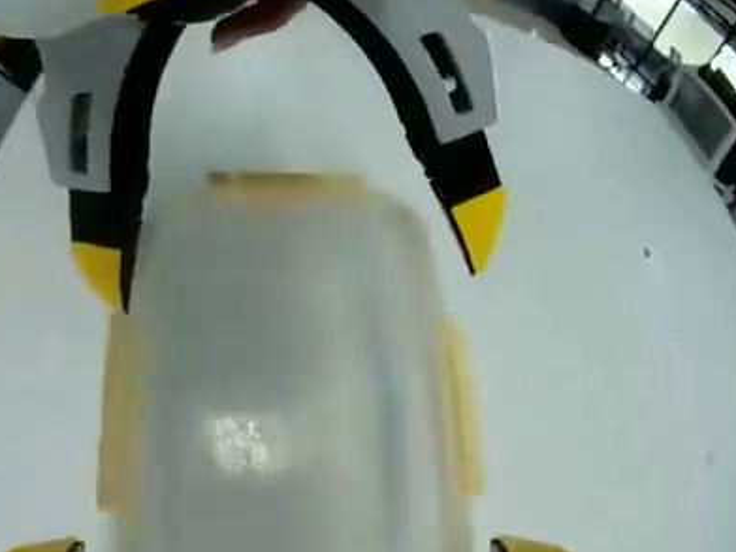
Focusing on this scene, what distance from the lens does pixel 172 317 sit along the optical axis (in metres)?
0.18

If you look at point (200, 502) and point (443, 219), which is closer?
point (200, 502)

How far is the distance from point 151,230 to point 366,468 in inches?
6.92

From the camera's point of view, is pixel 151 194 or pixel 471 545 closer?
pixel 471 545

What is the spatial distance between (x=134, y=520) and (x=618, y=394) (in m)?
0.31

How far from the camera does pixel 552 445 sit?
0.21 metres

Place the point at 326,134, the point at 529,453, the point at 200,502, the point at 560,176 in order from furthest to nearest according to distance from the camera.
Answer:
the point at 560,176 → the point at 326,134 → the point at 529,453 → the point at 200,502

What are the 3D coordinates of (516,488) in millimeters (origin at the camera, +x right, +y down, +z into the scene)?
(89, 111, 189)

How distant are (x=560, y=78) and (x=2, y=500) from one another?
78.2cm

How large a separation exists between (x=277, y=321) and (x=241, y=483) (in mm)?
83

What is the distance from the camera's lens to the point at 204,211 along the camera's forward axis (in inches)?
8.73

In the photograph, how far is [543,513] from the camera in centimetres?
18.6

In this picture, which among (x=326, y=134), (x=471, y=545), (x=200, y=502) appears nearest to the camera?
(x=200, y=502)

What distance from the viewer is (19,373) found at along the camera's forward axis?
5.67 inches

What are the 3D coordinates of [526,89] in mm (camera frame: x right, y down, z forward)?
(210, -243, 446)

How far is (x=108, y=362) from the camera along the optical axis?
0.16 metres

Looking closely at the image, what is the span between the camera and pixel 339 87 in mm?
324

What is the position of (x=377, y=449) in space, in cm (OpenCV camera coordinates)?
(0.7, 8.1, 17.7)

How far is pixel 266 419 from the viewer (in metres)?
0.17

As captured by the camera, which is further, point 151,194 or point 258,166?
point 258,166

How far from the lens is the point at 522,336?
0.785ft

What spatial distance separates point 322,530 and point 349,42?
43.6 cm

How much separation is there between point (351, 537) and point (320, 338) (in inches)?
3.91
